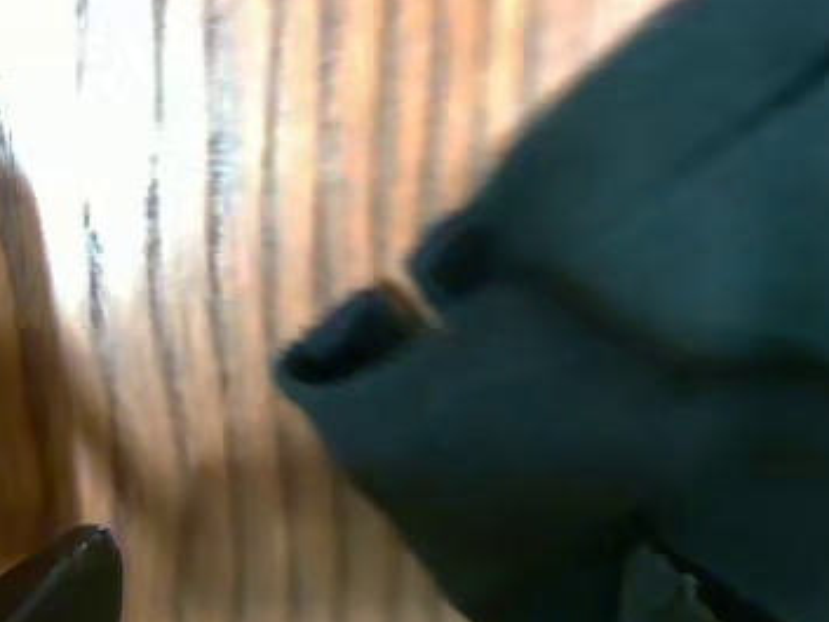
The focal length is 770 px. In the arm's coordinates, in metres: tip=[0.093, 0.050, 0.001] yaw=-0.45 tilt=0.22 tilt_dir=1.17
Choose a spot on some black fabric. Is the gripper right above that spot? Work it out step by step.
Black fabric: at (773, 278)
Spot straight below the gripper: (369, 528)
Offset right in the picture ≈ 0.047 m
Offset up in the picture ≈ 0.037 m
Picture right, in the arm's axes = (cos(yaw), sin(yaw)) = (cos(-0.45), sin(-0.45)) = (0.900, -0.435)
Picture up, in the arm's axes = (-sin(yaw), cos(yaw)) = (0.435, 0.900)
Move = offset right · picture right + offset up · picture up = 0.047 · (0.900, -0.435) + 0.037 · (0.435, 0.900) = (0.058, 0.013) m
Goal = tip + move = (0.093, 0.050) + (0.058, 0.013) = (0.151, 0.063) m
Length of the move = √(0.058² + 0.013²) = 0.059 m
Lined up (within 0.02 m)? 0.059 ≥ 0.02, so no
